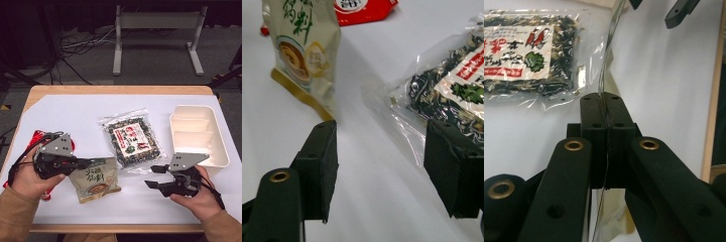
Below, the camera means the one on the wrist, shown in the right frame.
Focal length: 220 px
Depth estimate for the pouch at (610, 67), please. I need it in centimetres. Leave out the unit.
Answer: 30.0
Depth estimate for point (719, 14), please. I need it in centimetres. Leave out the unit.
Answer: 36.0
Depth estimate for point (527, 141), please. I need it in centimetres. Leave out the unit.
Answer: 24.7
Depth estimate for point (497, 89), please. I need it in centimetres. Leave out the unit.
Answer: 25.8
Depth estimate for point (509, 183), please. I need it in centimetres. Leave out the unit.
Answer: 6.1
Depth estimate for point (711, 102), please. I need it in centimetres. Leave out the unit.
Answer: 28.7
